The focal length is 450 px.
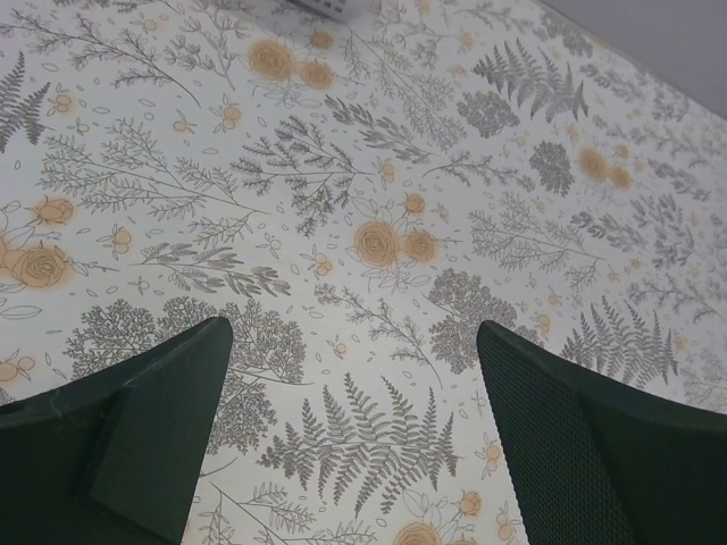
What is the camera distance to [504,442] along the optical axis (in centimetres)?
12.3

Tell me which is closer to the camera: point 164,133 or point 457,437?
point 164,133

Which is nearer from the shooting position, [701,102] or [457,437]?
[457,437]

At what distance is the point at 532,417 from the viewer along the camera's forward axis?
103 mm

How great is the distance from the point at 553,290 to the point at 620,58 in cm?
34.6

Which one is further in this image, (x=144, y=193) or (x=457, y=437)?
(x=457, y=437)

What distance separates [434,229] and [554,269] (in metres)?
0.136

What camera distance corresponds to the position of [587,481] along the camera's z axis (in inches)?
3.08

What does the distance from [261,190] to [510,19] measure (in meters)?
0.367

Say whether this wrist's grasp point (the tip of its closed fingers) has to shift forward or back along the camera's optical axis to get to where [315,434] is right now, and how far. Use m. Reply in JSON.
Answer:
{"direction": "forward", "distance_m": 0.171}

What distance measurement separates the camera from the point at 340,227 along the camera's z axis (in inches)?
14.39

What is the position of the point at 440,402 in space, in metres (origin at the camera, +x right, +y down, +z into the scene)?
(0.069, 0.102, 0.360)

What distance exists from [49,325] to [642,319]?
52.7 cm

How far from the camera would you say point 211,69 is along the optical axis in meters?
0.359

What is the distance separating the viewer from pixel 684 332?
479mm

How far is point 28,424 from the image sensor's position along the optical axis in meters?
0.061

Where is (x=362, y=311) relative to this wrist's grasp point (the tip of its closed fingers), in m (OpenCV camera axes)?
(0.008, 0.010, 0.206)

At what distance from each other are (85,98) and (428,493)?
1.276 ft

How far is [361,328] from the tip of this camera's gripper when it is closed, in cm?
20.4

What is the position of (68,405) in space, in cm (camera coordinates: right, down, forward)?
(-4.9, 2.2, 7.6)

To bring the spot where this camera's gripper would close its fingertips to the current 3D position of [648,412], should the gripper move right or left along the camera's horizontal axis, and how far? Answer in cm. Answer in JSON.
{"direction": "right", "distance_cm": 5.0}

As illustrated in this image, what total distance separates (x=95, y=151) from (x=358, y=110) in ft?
0.702

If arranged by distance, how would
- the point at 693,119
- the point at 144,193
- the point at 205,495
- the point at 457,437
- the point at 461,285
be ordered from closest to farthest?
the point at 205,495 < the point at 144,193 < the point at 457,437 < the point at 461,285 < the point at 693,119

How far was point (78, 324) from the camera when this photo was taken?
11.25 inches

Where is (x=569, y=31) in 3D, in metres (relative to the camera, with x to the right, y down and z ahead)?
(0.260, -0.296, 0.532)

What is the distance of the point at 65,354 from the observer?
279 mm

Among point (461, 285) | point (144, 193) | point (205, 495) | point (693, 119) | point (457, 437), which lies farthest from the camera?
point (693, 119)
